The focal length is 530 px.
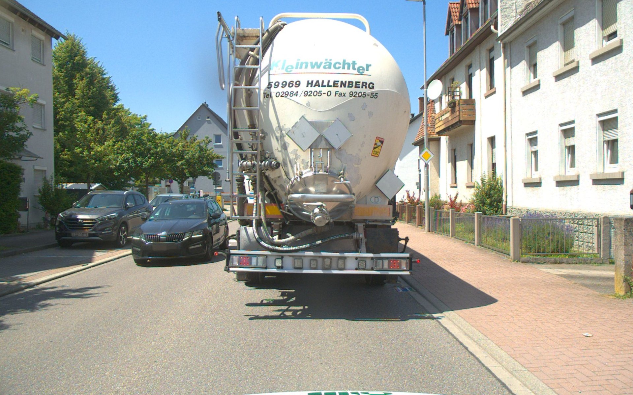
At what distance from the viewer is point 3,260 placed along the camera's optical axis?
1277cm

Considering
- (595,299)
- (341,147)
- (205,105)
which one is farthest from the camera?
(205,105)

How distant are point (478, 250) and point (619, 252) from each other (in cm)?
560

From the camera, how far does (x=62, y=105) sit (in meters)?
38.4

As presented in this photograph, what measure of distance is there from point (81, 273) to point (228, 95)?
6571 mm

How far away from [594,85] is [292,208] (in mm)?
10423

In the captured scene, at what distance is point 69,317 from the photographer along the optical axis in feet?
23.0

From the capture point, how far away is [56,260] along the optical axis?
41.8ft

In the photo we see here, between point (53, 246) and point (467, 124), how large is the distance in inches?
662

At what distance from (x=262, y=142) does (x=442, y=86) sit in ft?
75.5

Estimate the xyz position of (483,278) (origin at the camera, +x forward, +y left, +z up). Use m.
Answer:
(9.49, -2.88, -1.44)

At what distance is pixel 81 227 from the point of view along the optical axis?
15186 mm

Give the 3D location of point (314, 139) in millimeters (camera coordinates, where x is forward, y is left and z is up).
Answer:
(6525, 87, 640)

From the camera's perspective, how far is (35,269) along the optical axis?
11433 mm

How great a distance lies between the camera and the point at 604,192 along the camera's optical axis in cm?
1336

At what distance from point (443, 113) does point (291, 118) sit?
2084 centimetres

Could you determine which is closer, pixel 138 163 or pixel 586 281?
pixel 586 281

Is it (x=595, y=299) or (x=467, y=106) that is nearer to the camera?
(x=595, y=299)

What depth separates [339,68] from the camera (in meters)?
6.58

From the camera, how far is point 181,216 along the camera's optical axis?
14.7m

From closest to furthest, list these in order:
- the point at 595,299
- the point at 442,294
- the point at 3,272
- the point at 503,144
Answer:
the point at 595,299, the point at 442,294, the point at 3,272, the point at 503,144

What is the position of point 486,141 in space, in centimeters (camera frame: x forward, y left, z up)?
(2206, -682, 208)

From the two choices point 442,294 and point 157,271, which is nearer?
point 442,294
